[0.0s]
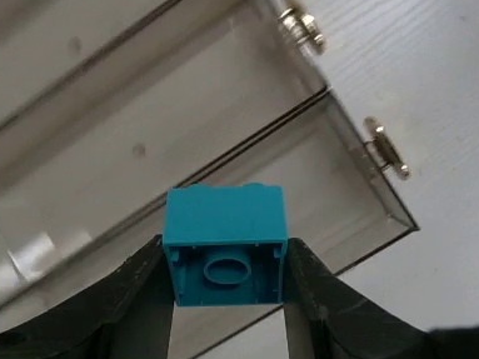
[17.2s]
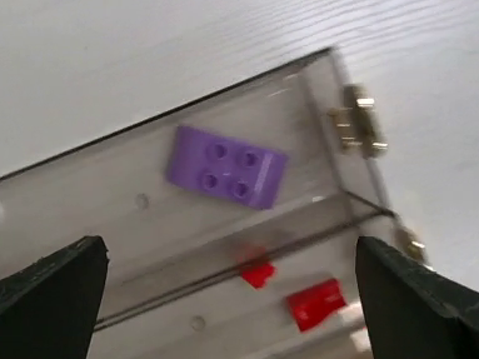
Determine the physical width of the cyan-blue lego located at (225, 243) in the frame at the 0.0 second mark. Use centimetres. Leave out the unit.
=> 3.2
